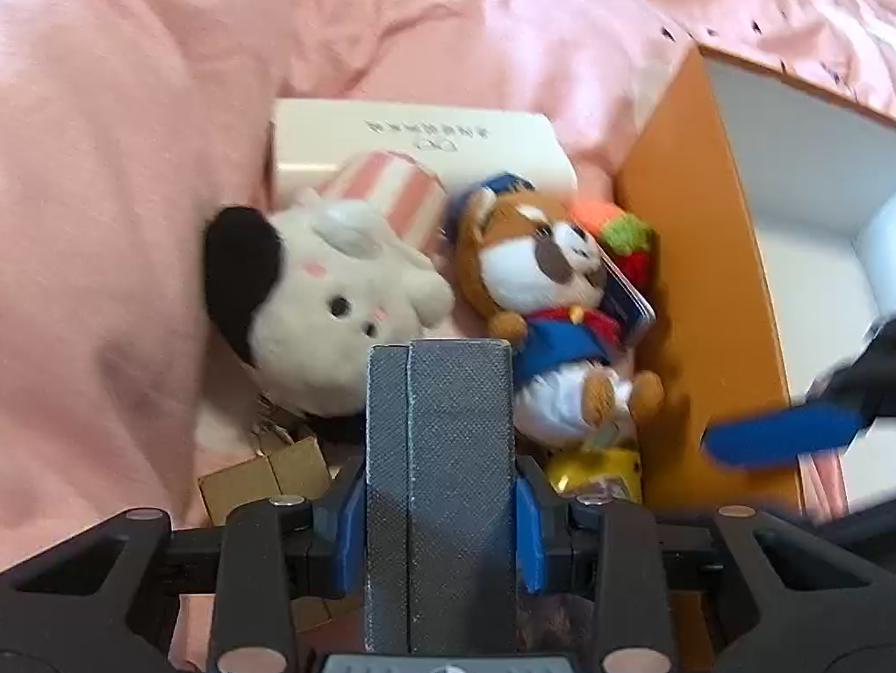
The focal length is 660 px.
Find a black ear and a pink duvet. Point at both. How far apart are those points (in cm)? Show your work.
Black ear: at (244, 272), depth ≈ 21.9 cm
Pink duvet: at (49, 100), depth ≈ 16.9 cm
Difference across the image ≈ 7.5 cm
Depth difference = 21.9 - 16.9 = 5.0 cm
Distance = √(difference across the image² + depth difference²) = √(7.5² + 5.0²) = 9.0 cm
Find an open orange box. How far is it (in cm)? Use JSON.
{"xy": [682, 223], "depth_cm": 30.6}
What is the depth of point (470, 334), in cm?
29.3
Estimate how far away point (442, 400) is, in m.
0.140
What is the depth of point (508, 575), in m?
0.130
